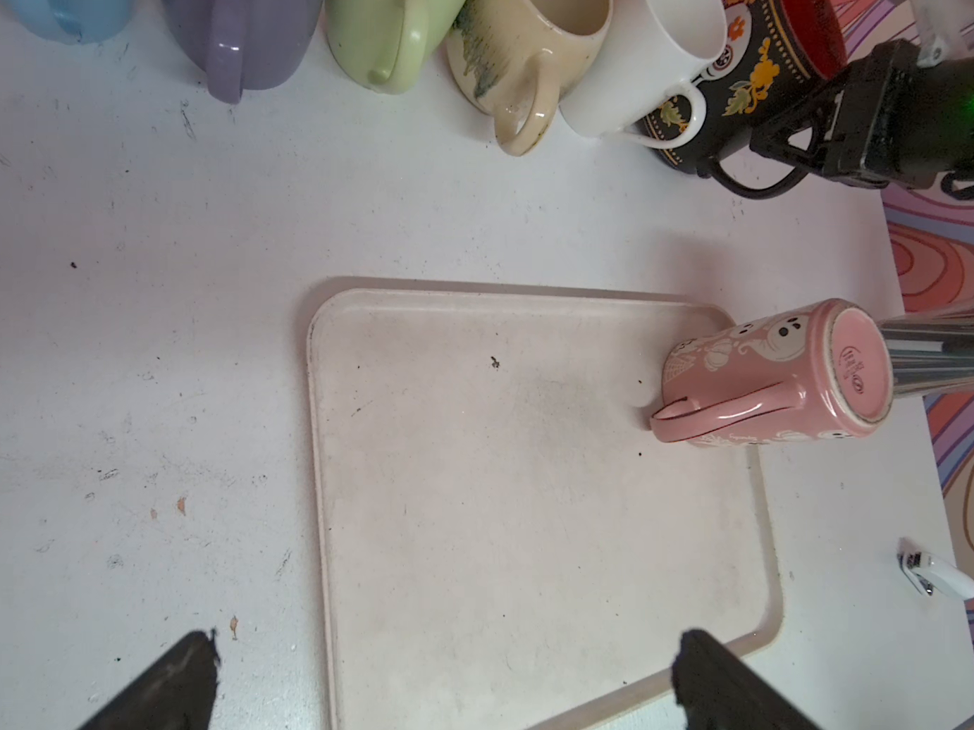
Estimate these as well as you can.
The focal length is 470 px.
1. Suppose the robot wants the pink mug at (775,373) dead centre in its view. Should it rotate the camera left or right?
right
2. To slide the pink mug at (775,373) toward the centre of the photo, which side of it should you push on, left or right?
right
